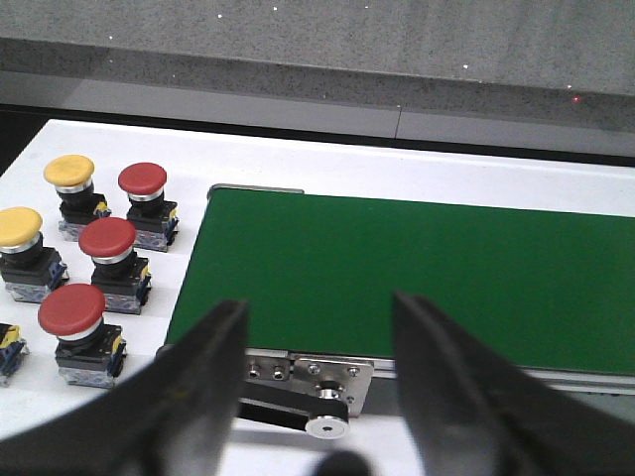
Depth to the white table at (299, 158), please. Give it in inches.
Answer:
approx. 21.9 in
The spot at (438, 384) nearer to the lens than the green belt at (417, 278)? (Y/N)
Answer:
Y
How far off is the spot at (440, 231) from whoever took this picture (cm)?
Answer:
approx. 38.4 cm
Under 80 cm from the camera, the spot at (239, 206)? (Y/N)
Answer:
Y
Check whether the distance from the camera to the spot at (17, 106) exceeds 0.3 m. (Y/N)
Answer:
Y
